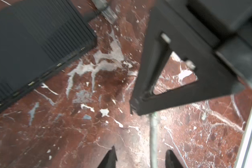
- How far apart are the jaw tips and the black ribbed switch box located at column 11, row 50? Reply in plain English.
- I'd put it at 14.0 centimeters.
